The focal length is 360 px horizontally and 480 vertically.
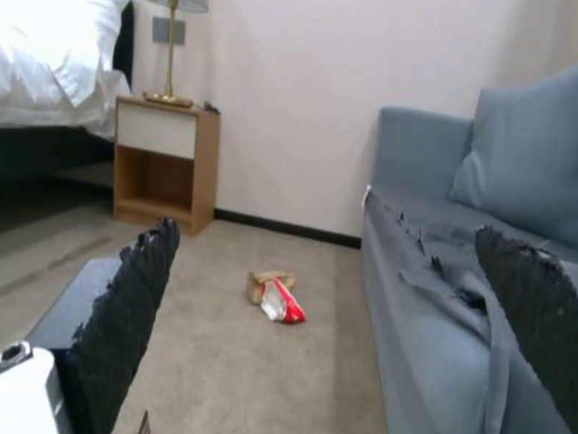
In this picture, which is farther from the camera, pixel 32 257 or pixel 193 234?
pixel 193 234

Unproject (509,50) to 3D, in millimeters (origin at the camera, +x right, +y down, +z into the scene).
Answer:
(1067, -604, 1715)

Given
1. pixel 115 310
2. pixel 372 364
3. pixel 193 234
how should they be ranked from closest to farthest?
pixel 115 310 < pixel 372 364 < pixel 193 234

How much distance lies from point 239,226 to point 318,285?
2.194 ft

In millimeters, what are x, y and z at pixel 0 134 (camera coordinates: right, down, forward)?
(-933, -200, 1163)

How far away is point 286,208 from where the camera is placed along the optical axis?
1967 mm

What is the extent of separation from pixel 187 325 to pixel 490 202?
1.141m

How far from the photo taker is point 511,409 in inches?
14.46

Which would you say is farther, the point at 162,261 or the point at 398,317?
the point at 398,317

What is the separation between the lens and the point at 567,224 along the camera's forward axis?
108.4 cm

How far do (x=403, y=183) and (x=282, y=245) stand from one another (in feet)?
2.075

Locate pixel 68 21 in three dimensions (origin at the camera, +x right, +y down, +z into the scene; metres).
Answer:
(-1.012, -0.670, 1.658)

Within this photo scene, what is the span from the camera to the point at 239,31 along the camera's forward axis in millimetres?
1879

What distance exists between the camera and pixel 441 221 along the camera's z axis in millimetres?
987

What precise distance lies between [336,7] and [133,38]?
42.63 inches

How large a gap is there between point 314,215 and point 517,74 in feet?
3.690

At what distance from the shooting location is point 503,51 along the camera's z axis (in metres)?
1.717

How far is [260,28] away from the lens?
1.862 meters

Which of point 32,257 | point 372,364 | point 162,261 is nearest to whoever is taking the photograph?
point 162,261

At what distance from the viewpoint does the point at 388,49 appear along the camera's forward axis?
1789 millimetres

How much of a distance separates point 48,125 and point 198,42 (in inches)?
32.32

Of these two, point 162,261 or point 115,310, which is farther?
point 162,261

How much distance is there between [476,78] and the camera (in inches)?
68.92
